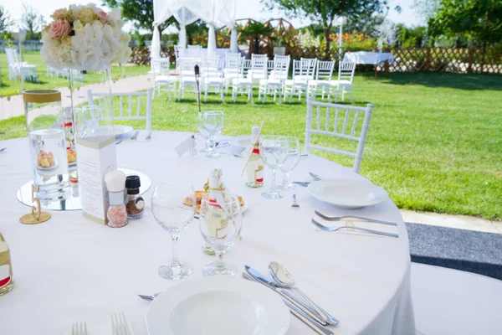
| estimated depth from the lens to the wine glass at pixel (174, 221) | 118 cm |
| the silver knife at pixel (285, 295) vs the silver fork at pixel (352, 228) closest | The silver knife |
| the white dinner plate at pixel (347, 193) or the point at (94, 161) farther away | The white dinner plate at pixel (347, 193) |
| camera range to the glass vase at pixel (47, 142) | 146 cm |
